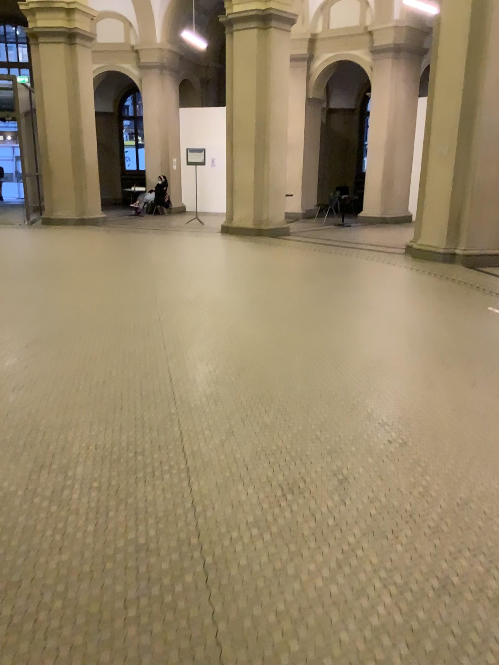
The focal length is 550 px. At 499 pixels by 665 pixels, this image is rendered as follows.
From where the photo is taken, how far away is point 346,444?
285 cm

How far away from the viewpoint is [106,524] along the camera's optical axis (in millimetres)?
2189

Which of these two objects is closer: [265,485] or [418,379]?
[265,485]

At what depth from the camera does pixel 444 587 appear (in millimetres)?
1883

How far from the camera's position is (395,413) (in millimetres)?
3221

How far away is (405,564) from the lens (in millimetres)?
1987

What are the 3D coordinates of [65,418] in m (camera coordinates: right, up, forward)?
(-1.03, -0.52, 3.10)

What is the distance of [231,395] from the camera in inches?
136

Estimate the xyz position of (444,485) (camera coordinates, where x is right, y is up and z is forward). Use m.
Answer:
(0.88, -0.72, 2.49)

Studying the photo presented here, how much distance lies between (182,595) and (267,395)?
1.71m

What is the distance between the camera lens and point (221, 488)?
2451 mm

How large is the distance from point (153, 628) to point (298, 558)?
57 centimetres

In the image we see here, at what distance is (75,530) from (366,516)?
3.81 ft

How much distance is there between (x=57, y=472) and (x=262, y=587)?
1176 millimetres

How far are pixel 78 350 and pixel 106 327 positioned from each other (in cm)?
59

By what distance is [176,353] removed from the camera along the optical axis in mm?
4160

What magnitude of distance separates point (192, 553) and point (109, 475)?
682 millimetres

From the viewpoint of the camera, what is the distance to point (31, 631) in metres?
1.69

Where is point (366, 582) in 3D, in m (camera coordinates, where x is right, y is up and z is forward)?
(0.40, -0.88, 1.89)
